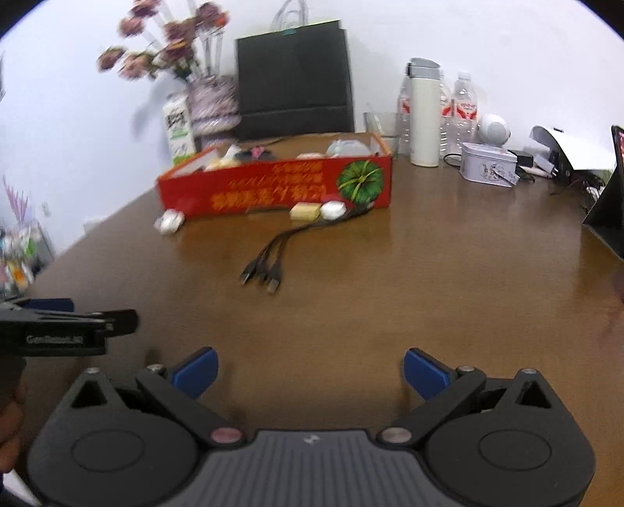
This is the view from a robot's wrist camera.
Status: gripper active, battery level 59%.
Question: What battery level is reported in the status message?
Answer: 59%

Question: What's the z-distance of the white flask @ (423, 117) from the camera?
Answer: Approximately 0.469 m.

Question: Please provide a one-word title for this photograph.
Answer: Tabletop

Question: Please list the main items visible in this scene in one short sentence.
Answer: The scene includes a red box, dark cables, a vase of flowers, a black bag, bottles and a small metal tin on a brown table.

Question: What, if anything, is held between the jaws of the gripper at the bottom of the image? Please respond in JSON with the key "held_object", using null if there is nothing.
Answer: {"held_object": null}

